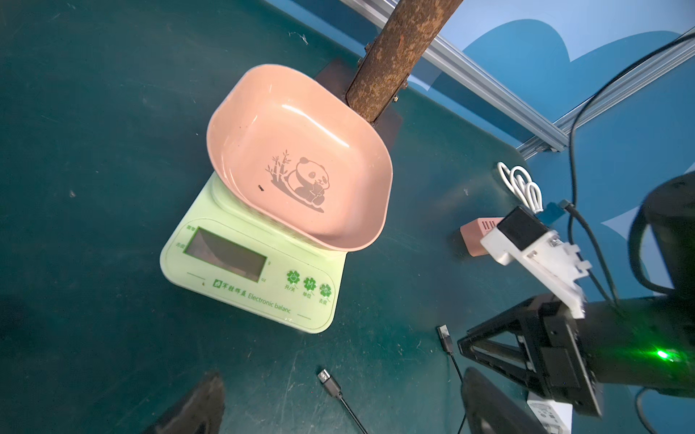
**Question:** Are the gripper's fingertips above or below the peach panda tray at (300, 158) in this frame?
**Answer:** Below.

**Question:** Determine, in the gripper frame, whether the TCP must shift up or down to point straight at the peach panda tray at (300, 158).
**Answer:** Up.

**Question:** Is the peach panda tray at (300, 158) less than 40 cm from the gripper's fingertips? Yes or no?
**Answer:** Yes.

